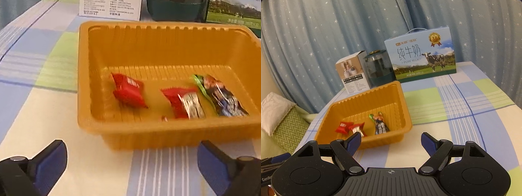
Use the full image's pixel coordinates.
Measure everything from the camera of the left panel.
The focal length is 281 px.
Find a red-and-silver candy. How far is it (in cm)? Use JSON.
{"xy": [183, 103], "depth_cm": 32.0}
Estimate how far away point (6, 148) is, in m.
0.282
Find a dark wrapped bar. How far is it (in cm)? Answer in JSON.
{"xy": [221, 96], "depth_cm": 35.7}
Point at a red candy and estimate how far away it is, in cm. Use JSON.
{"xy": [128, 89], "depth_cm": 34.1}
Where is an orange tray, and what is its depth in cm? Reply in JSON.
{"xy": [170, 34], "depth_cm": 42.0}
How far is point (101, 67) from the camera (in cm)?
41.5
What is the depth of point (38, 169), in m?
0.097
